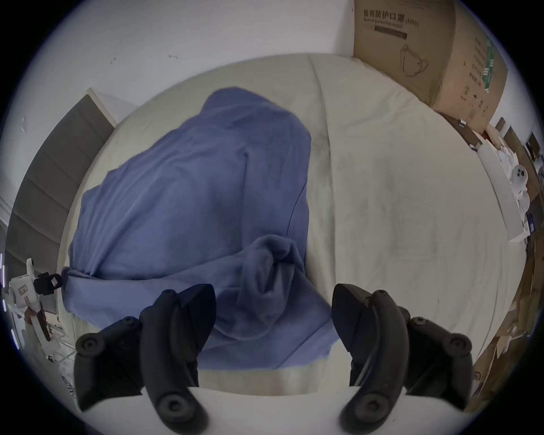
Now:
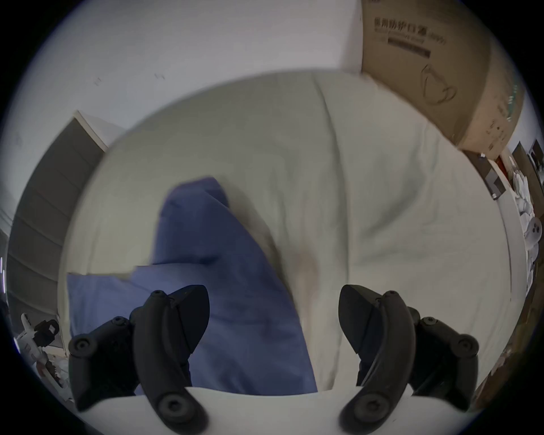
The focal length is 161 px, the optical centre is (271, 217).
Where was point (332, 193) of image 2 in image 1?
[316, 112]
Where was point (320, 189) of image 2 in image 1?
[308, 110]
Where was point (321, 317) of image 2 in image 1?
[313, 161]
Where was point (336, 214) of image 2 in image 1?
[319, 119]
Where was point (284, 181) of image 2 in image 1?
[284, 108]
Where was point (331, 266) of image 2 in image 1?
[317, 138]
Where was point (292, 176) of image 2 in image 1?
[290, 106]
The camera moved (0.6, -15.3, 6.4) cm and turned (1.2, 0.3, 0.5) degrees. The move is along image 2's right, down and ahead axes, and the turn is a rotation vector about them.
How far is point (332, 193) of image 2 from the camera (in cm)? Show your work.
Match in image 1: (316, 112)
Lens distortion: too large to triangulate
Depth by eye ≈ 17.6 cm
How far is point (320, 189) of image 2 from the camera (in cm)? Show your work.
Match in image 1: (308, 110)
Lens distortion: too large to triangulate
Depth by eye ≈ 18.1 cm
